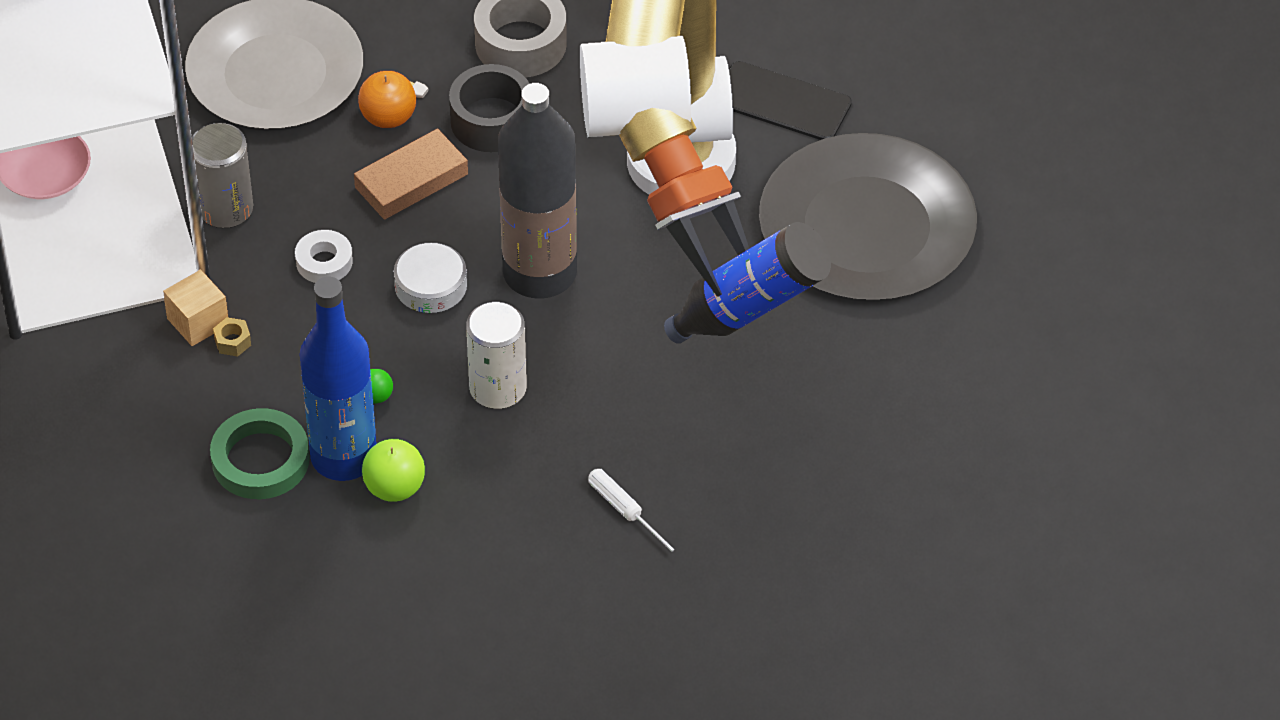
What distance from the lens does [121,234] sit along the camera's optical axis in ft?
15.024

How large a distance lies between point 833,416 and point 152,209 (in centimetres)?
86.0

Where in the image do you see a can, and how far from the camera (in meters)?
(496, 355), 4.344 meters

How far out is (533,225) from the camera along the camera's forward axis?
4.423 metres

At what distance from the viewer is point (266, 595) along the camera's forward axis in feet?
13.998

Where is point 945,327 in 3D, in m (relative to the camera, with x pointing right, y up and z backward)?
(0.357, 0.038, -4.504)

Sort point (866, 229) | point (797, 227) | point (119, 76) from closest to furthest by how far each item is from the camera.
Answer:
point (797, 227) < point (119, 76) < point (866, 229)

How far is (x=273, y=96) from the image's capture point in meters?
4.717

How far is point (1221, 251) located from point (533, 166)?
84.8 cm

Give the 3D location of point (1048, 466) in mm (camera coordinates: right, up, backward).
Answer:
(464, -121, -4380)

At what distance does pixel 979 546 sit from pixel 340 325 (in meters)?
0.758

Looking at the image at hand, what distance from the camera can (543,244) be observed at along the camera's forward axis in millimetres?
4451

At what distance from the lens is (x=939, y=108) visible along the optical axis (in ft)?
15.469

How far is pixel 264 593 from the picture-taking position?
168.04 inches

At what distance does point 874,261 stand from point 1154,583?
545 mm

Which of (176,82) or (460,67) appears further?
(460,67)

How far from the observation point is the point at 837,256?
14.975 ft

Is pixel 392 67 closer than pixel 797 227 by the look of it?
No
